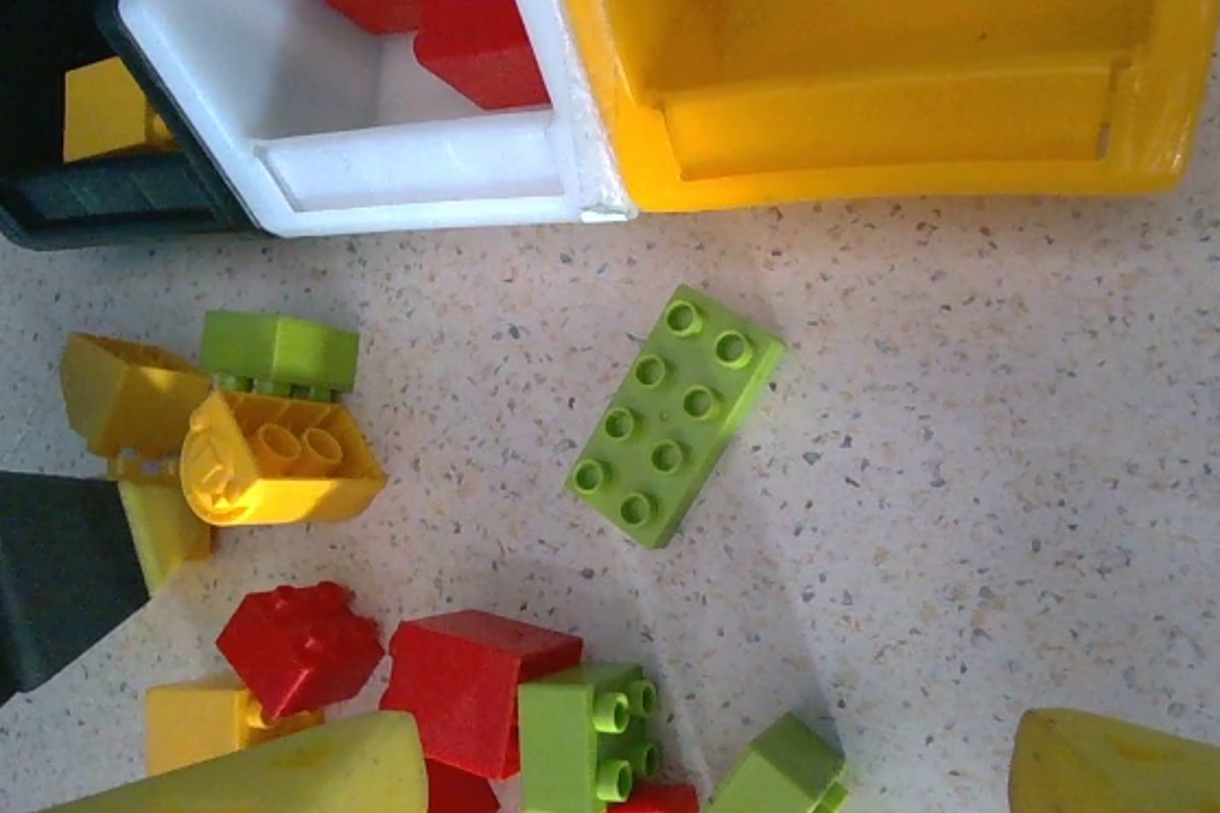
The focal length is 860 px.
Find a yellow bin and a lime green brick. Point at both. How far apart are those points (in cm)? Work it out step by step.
Yellow bin: at (775, 57), depth: about 22.5 cm
Lime green brick: at (254, 352), depth: about 24.8 cm
Gap across the image: about 16.8 cm
Depth gap = 24.8 - 22.5 = 2.3 cm
Total distance = sqrt(gap across the image^2 + depth gap^2) = sqrt(16.8^2 + 2.3^2) = 17.0 cm
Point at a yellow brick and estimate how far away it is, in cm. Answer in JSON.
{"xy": [202, 722], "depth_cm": 24.6}
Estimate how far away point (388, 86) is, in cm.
27.7
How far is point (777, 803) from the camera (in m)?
0.182
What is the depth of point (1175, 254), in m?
0.190
